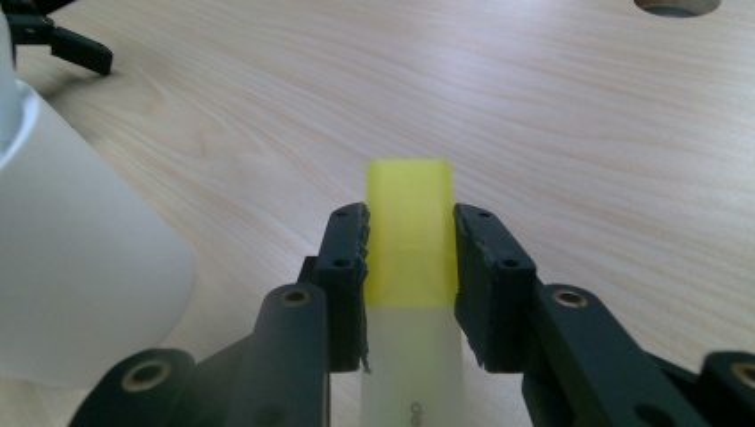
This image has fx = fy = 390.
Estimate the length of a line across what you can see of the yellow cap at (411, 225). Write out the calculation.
True span: about 3.8 cm
Endpoints: (411, 161), (411, 305)
Span in pixels = 305 - 161 = 144 px
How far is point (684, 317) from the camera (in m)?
0.142
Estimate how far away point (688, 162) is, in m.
0.183
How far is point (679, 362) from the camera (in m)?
0.134
